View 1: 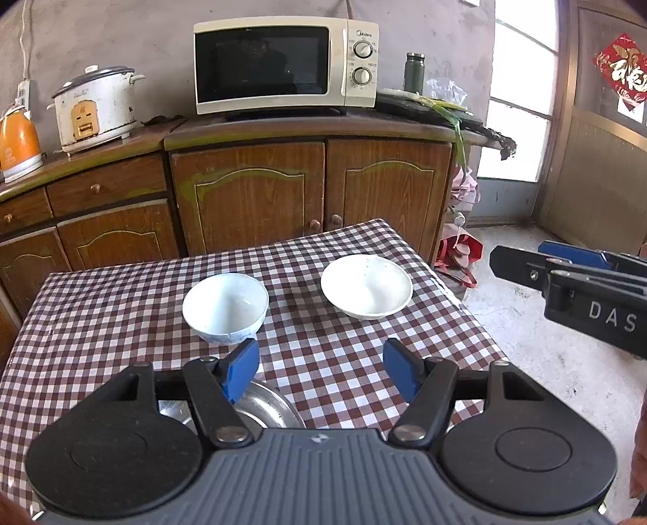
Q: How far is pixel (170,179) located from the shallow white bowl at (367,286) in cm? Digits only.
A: 53.6
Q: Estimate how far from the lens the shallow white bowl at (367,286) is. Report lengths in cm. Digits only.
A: 54.3
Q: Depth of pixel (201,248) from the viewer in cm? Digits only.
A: 75.1
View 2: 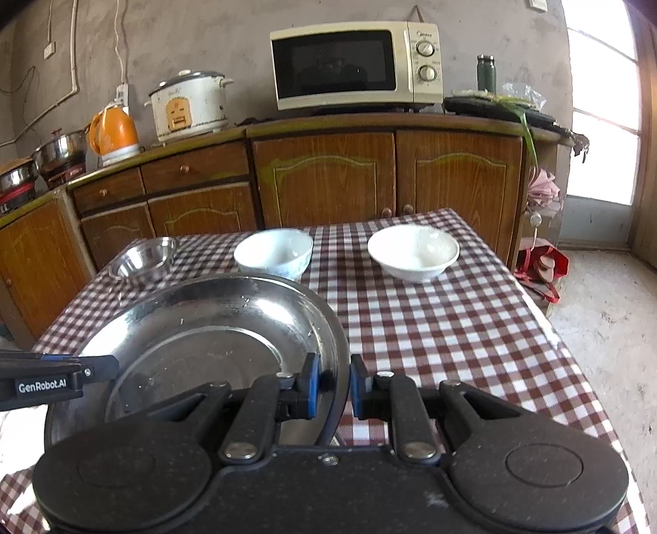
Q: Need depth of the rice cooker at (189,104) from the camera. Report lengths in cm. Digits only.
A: 76.8
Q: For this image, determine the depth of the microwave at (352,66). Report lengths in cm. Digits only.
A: 66.0
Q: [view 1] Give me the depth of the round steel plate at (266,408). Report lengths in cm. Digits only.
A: 33.5
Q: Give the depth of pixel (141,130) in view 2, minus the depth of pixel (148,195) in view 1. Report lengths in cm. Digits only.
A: 47.9
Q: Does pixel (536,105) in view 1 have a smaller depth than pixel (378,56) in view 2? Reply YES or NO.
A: NO
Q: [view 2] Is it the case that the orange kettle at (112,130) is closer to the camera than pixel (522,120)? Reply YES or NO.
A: NO
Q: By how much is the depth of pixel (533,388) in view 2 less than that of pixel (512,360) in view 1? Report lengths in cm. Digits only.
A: 64.7
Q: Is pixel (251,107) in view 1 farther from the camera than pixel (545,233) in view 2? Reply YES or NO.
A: NO
